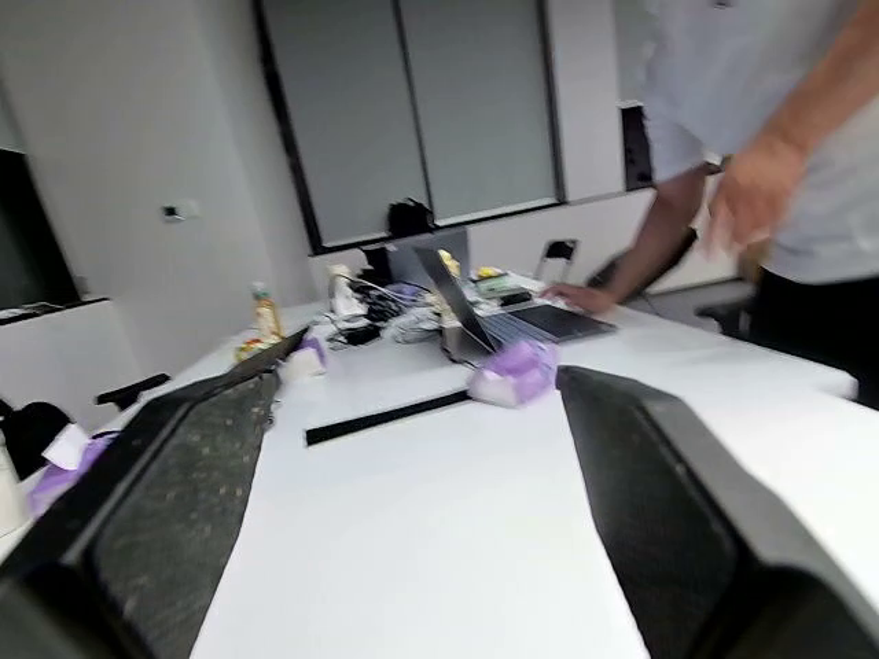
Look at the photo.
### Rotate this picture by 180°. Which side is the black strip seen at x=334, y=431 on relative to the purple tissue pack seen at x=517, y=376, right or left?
right

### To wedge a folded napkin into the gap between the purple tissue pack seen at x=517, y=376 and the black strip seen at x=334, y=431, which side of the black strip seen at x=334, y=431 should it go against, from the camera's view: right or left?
right

